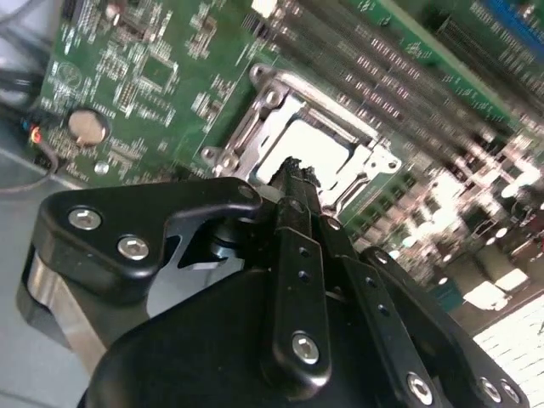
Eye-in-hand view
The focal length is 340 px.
Looking at this photo, would you say the spot at (202, 231) is nearer to the camera than the chip at (327, 153)? True or false?
=> true
which of the spot at (223, 96) and the spot at (260, 27) does the camera see from farther away
=> the spot at (223, 96)
In this picture, how far from the camera is the spot at (152, 59)? Round it. Don't use digits.
=> seven inches
Can you tell how far the spot at (334, 41) is from the camera? Round it. Don't use digits.
=> six inches
What depth does the camera see the spot at (375, 89) at? Round it. Don't use digits.
=> seven inches
